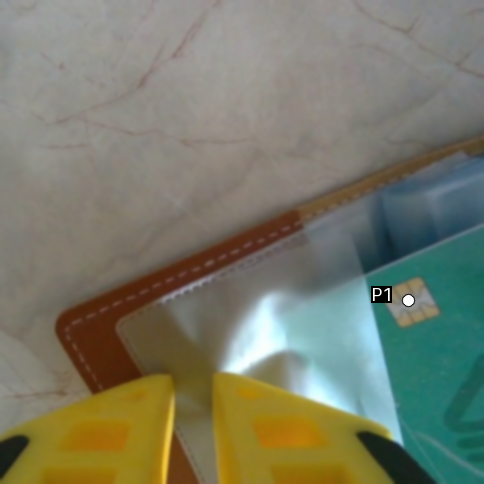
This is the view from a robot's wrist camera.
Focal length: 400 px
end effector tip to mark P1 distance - 0.052 meters
